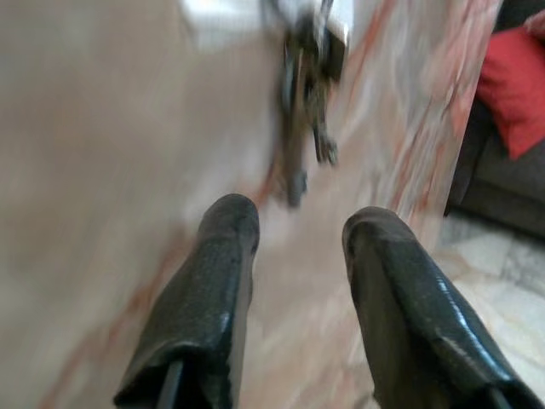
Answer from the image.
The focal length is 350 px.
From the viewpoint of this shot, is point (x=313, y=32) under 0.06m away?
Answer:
no
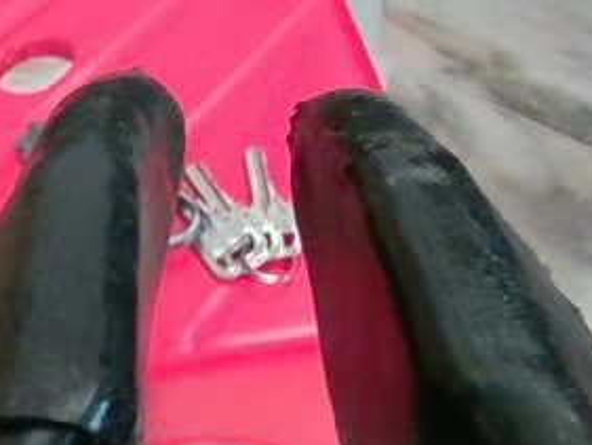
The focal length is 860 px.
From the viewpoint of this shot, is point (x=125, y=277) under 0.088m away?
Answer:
yes
